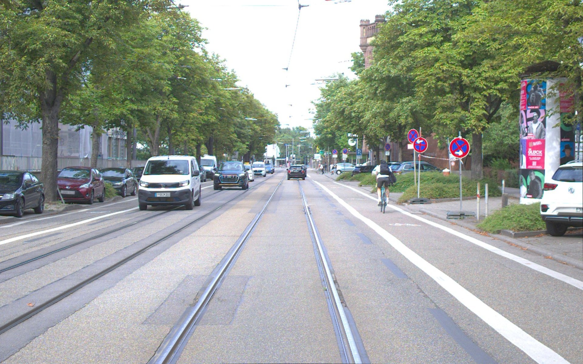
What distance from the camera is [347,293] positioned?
12386 millimetres

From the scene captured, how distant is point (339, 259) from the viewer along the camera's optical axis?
1664cm

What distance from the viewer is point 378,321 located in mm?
10133

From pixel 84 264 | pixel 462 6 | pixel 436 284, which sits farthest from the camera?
pixel 462 6

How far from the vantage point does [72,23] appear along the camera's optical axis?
34433 mm

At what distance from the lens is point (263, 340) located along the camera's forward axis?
29.3 ft

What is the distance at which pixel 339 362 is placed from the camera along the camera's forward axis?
26.1ft

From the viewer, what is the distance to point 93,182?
41.3m

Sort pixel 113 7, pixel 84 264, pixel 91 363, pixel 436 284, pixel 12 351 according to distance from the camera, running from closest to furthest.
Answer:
pixel 91 363 → pixel 12 351 → pixel 436 284 → pixel 84 264 → pixel 113 7

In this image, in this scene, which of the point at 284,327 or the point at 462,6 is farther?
the point at 462,6

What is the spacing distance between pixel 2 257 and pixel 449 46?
3096 centimetres

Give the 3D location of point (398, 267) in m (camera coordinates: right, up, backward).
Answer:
(1.61, -1.31, -15.47)

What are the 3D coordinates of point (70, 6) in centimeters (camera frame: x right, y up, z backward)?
(-722, 564, -3435)

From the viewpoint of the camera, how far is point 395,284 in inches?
523

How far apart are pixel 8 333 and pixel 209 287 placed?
3.72 m

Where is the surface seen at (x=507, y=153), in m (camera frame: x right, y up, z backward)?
(12.88, 1.47, -61.52)

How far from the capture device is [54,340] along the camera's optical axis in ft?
28.9

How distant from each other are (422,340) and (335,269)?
19.5 feet

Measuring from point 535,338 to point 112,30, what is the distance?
2797 cm

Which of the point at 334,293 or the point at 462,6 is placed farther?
the point at 462,6

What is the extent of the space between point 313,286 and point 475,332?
3457 mm

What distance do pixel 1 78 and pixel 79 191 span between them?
29.4 ft

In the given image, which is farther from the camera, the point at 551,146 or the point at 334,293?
the point at 551,146
